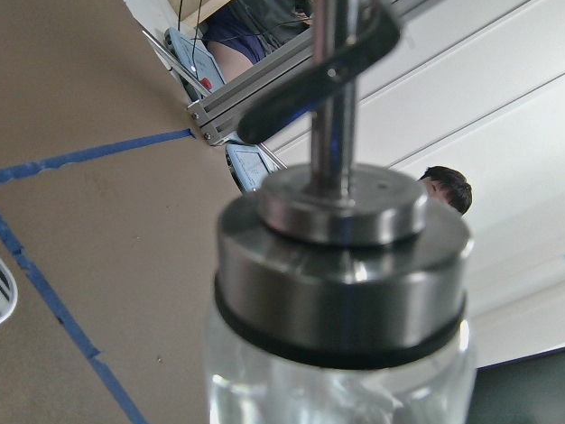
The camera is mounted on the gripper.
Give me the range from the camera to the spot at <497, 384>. About 0.773 m from the camera.
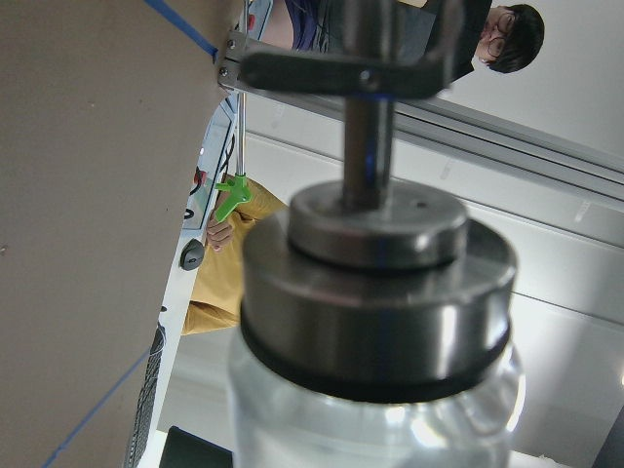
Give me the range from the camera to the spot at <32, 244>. About 0.276 m from the camera.
